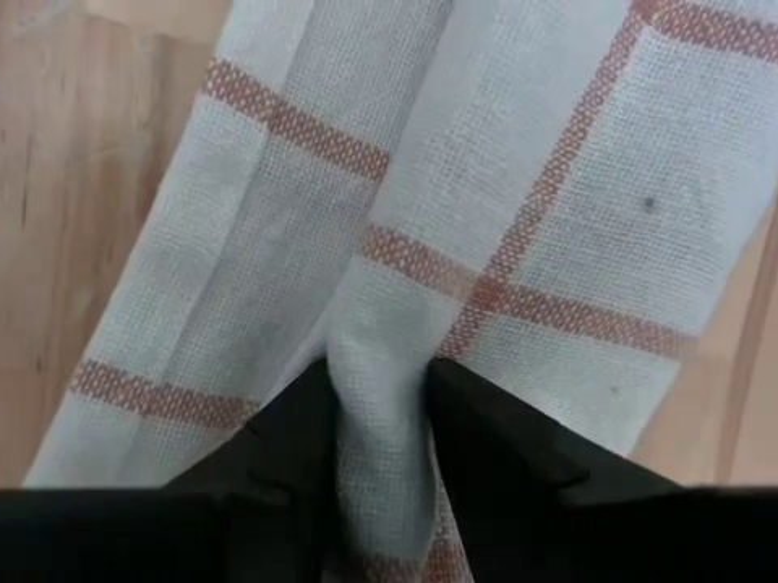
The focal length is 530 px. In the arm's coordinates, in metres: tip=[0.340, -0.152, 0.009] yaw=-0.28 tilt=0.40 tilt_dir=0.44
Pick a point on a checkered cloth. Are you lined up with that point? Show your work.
Checkered cloth: pixel (469, 187)
Where the gripper would land: (390, 388)
Offset right in the image ~ 0.014 m
Offset up in the image ~ 0.042 m
Image right, in the arm's axes = (cos(yaw), sin(yaw)) = (cos(-0.28), sin(-0.28)) = (0.961, -0.276)
Image up, in the arm's axes = (-sin(yaw), cos(yaw)) = (0.276, 0.961)
Move = offset right * image right + offset up * image up = 0.014 * (0.961, -0.276) + 0.042 * (0.276, 0.961) = (0.025, 0.036) m
Target = tip + move = (0.340, -0.152) + (0.025, 0.036) = (0.365, -0.116) m
Length of the move = sqrt(0.025**2 + 0.036**2) = 0.044 m
Lined up (within 0.02 m)? 0.044 >= 0.02, so no
